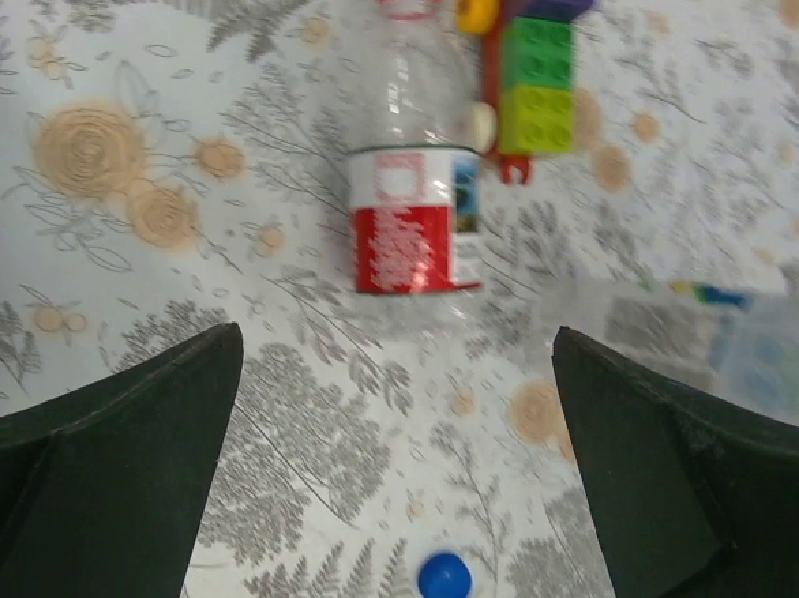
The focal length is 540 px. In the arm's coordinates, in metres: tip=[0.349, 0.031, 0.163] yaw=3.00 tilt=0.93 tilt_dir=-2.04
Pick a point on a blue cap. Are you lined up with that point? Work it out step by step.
Blue cap: at (445, 576)
Going straight down, the gripper lands at: (295, 307)
Error right in the picture ~ 0.086 m
Error up in the picture ~ -0.157 m
Picture right, in the arm's axes = (cos(yaw), sin(yaw)) = (cos(3.00), sin(3.00)) = (-0.990, 0.141)
Picture up, in the arm's axes = (-sin(yaw), cos(yaw)) = (-0.141, -0.990)
Move = error right * picture right + error up * picture up = 0.086 * (-0.990, 0.141) + (-0.157) * (-0.141, -0.990) = (-0.063, 0.168) m
Goal = tip + move = (0.349, 0.031) + (-0.063, 0.168) = (0.286, 0.199) m
Distance to move = sqrt((-0.063)**2 + 0.168**2) = 0.179 m
Lined up (within 0.02 m)? 0.179 >= 0.02, so no
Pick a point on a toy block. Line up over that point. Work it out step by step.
Toy block: at (536, 117)
Going straight down, the gripper lands at: (295, 307)
Error right in the picture ~ 0.108 m
Error up in the picture ~ 0.096 m
Picture right, in the arm's axes = (cos(yaw), sin(yaw)) = (cos(3.00), sin(3.00)) = (-0.990, 0.141)
Picture up, in the arm's axes = (-sin(yaw), cos(yaw)) = (-0.141, -0.990)
Move = error right * picture right + error up * picture up = 0.108 * (-0.990, 0.141) + 0.096 * (-0.141, -0.990) = (-0.120, -0.080) m
Goal = tip + move = (0.349, 0.031) + (-0.120, -0.080) = (0.229, -0.049) m
Distance to move = sqrt((-0.120)**2 + (-0.080)**2) = 0.144 m
Lined up before moving (within 0.02 m)? 0.144 >= 0.02, so no
